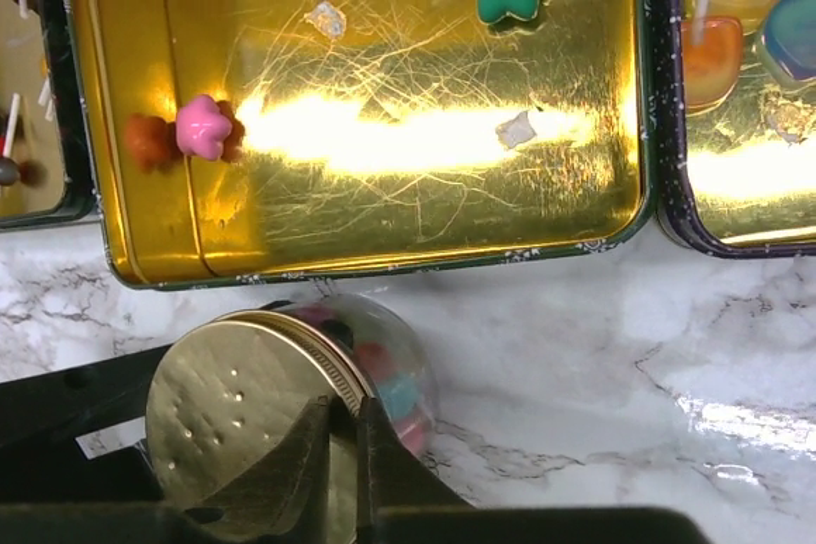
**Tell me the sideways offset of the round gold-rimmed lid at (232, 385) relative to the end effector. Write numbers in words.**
left by three centimetres

